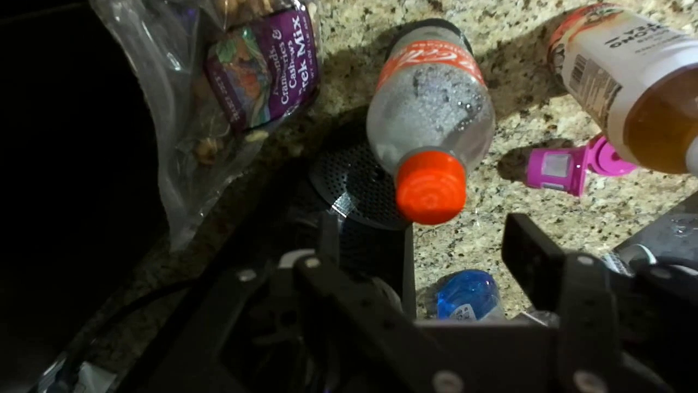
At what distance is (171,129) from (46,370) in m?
0.31

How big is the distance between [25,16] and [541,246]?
20.6cm

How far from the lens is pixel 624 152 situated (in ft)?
0.71

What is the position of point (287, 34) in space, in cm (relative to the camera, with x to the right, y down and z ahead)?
(-4.5, -11.4, 27.9)

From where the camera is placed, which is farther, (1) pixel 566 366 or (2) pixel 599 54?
(2) pixel 599 54

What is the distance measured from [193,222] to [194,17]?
12.7cm

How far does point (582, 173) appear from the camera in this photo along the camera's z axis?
0.33 meters

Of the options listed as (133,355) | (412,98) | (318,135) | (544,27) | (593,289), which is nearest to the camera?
(593,289)

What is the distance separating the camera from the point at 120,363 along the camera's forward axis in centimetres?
44.7

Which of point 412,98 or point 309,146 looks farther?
point 309,146

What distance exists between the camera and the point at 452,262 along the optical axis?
475mm

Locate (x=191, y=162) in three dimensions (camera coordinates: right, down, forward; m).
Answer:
(-0.102, -0.022, 0.254)

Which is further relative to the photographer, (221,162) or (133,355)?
(133,355)

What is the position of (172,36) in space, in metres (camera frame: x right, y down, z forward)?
(-0.092, -0.082, 0.205)

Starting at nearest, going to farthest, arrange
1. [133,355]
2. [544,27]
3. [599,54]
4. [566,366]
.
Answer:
[566,366]
[599,54]
[544,27]
[133,355]

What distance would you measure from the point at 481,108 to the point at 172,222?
19.1cm

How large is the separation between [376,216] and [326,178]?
66mm

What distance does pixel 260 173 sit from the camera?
0.45m

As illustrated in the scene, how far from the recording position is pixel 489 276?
0.47 metres

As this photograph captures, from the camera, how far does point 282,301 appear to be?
11.3 cm

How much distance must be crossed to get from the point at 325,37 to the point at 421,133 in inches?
8.13

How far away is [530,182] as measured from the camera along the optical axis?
1.201 feet

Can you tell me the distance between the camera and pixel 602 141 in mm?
362
